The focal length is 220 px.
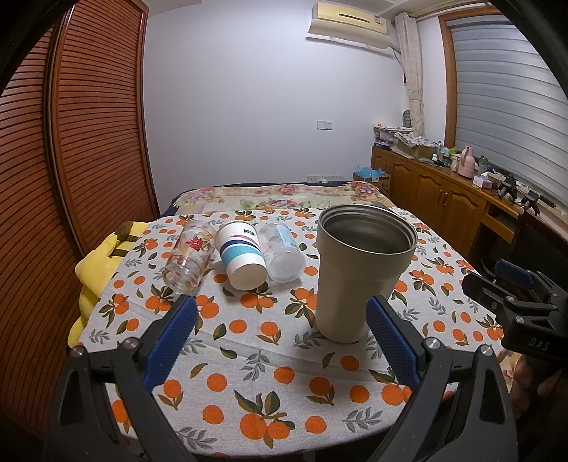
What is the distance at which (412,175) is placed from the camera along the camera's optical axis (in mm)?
1608

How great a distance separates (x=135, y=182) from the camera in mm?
967

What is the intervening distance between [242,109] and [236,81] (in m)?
0.309

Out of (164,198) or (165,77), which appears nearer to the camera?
(165,77)

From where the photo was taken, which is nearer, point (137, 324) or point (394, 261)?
point (394, 261)

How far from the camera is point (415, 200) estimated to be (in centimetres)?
160.0

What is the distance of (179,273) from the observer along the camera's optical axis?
25.6 centimetres

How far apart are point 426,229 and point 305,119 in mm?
1937

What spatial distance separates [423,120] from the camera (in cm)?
168.2

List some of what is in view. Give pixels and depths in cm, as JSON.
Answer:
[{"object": "orange-print tablecloth", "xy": [269, 383], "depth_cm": 17.8}]

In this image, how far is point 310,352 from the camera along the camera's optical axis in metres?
0.210

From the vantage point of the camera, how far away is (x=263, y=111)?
189.3 centimetres

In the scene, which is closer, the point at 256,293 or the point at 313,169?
the point at 256,293

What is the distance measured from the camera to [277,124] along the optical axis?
1982 millimetres

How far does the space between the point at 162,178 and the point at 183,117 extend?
70.2 cm

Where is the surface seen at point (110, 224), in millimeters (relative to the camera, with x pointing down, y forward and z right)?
(-51, 738, -755)

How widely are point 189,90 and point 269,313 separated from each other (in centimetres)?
224.6

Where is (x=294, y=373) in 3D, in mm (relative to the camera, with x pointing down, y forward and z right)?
(138, 188, 12)
